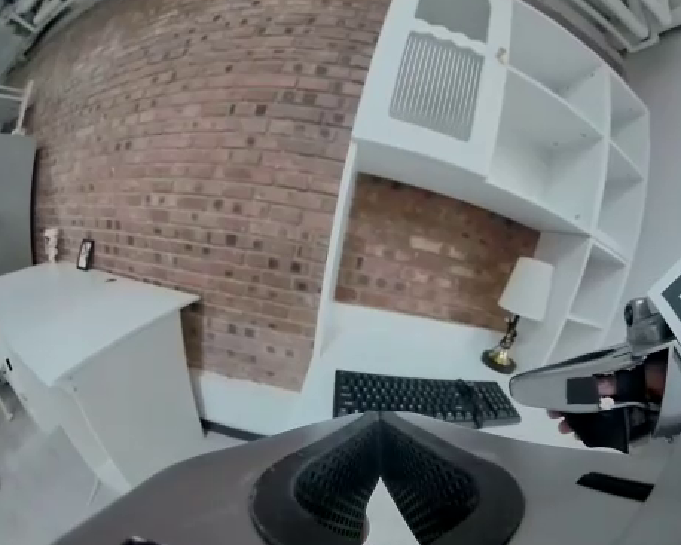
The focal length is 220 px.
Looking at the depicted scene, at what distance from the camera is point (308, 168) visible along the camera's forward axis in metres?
0.750

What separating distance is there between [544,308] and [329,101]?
3.209 feet

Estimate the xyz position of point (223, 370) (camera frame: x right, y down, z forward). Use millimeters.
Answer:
(-544, 429, 929)

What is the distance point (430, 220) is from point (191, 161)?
2.992ft

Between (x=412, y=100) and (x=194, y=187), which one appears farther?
(x=194, y=187)

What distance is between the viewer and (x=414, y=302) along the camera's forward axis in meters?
0.809

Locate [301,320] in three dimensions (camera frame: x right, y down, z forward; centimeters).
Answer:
(-15.4, 18.1, 85.7)

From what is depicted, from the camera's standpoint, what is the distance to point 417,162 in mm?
472

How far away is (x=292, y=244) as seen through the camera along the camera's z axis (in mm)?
804

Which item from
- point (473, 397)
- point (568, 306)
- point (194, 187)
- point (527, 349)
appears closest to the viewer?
point (473, 397)

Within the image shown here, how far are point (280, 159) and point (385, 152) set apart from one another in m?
0.437

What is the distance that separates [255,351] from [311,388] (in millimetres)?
558

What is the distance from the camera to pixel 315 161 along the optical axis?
743mm

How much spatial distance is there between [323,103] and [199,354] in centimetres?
111.6

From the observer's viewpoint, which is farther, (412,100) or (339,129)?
(339,129)

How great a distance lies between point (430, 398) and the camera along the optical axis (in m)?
0.397

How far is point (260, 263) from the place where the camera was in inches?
32.46

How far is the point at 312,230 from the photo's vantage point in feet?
2.588

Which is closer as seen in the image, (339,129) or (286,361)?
(339,129)

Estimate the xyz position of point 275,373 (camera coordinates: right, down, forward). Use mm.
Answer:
(-290, 429, 912)

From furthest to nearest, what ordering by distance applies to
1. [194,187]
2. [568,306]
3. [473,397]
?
[194,187] > [568,306] > [473,397]

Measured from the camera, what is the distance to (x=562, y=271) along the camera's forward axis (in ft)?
1.664

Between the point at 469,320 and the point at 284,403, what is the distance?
2.900 ft
